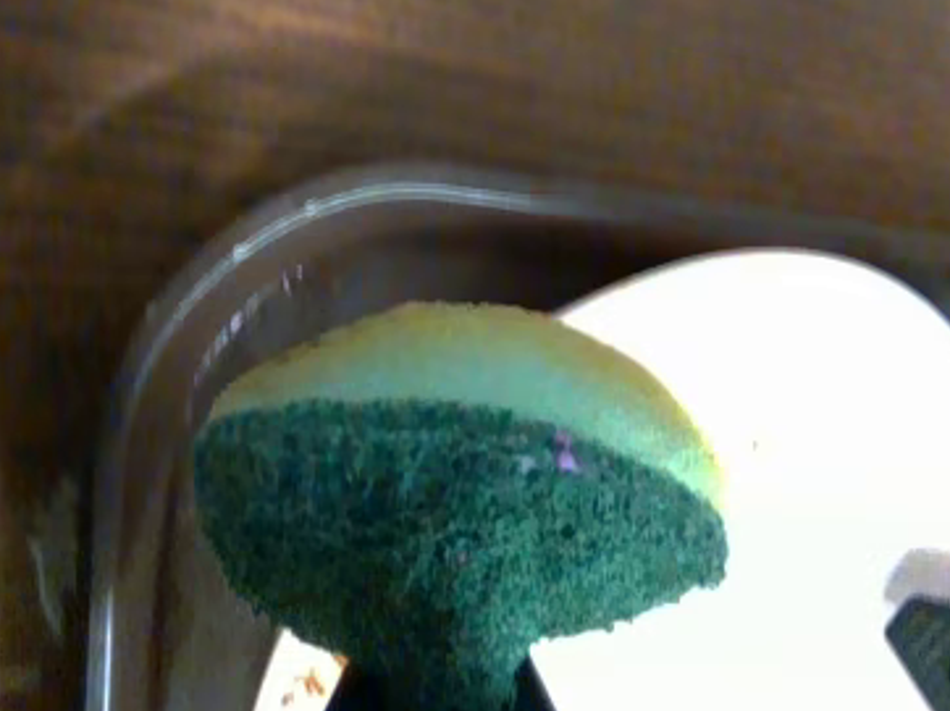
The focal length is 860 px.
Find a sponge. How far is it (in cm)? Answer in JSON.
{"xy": [460, 470], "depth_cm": 7.7}
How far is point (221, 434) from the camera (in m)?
0.08
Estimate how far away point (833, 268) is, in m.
0.16
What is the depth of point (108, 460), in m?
0.13
